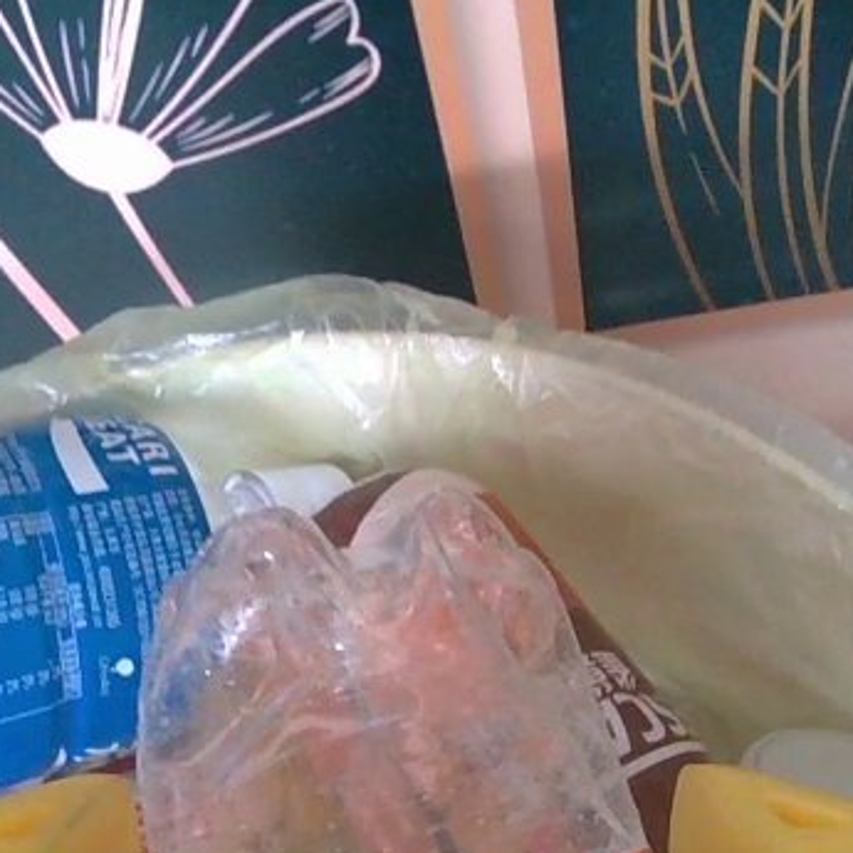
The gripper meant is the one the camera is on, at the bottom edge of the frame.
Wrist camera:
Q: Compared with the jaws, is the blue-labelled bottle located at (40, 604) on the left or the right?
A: left
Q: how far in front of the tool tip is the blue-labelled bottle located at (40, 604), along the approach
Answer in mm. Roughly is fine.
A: 60 millimeters
